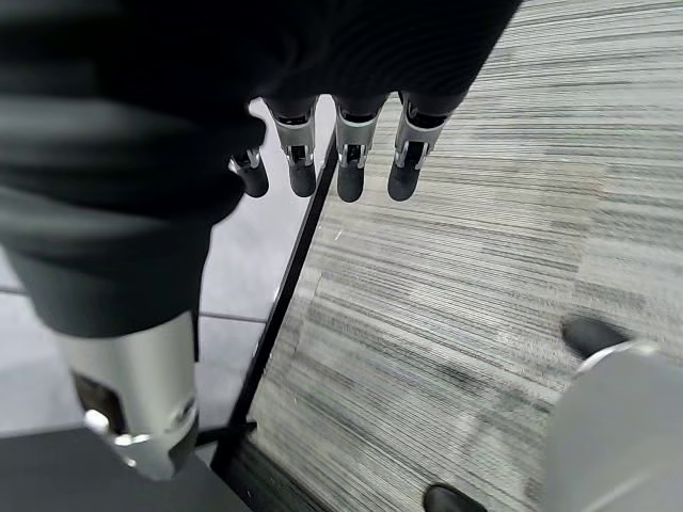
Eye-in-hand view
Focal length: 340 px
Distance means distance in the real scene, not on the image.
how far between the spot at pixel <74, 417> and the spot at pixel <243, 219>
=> Approx. 42.4cm
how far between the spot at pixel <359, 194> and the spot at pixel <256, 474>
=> Approx. 77.7cm
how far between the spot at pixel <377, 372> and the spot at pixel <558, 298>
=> Approx. 33.8cm
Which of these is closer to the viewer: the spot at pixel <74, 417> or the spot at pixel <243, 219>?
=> The spot at pixel <74, 417>
